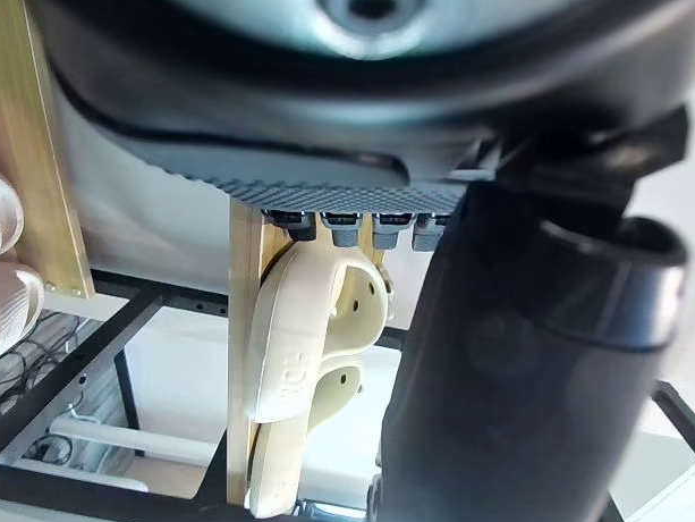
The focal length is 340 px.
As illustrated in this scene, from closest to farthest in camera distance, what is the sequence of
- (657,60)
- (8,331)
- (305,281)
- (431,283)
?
(657,60) → (431,283) → (305,281) → (8,331)

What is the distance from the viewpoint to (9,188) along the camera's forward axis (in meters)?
0.367

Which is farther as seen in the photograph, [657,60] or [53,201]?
[53,201]

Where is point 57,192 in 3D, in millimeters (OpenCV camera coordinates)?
(-313, -73, 389)

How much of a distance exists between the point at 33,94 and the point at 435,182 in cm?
44.0

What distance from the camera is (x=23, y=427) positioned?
295 mm

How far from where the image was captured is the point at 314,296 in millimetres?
154

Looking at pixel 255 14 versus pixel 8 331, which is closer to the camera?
pixel 255 14

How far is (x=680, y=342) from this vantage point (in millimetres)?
459

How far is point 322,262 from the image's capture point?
157mm

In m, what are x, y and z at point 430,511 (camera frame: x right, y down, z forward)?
(0.014, 0.044, 0.056)

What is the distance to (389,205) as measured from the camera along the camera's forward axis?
8.2cm

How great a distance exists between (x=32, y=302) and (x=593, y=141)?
0.557 metres

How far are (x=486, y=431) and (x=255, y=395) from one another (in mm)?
138

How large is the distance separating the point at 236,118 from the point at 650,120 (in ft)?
0.194

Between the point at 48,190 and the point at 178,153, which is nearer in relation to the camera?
the point at 178,153

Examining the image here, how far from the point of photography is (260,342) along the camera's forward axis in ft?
0.511

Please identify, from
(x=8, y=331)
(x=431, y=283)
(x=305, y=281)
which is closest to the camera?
(x=431, y=283)

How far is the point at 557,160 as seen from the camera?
46 mm

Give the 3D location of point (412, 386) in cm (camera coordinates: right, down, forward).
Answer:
(1.2, 2.3, 5.9)

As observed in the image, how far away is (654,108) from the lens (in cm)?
4.2

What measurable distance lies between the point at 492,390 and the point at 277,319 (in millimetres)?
117
